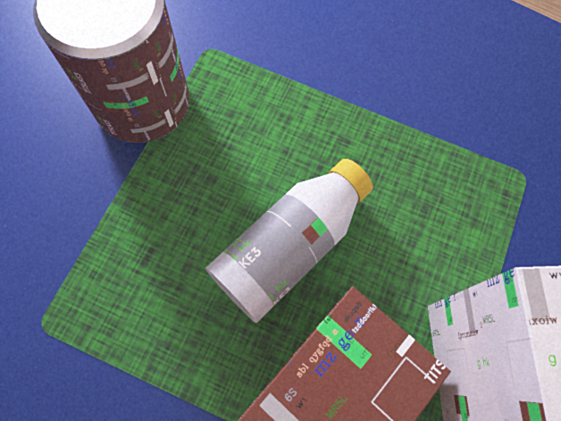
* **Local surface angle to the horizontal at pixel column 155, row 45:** 90 degrees
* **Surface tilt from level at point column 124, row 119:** 90 degrees
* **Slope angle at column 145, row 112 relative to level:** 90 degrees
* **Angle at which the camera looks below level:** 71 degrees
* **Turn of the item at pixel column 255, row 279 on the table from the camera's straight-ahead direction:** 40 degrees
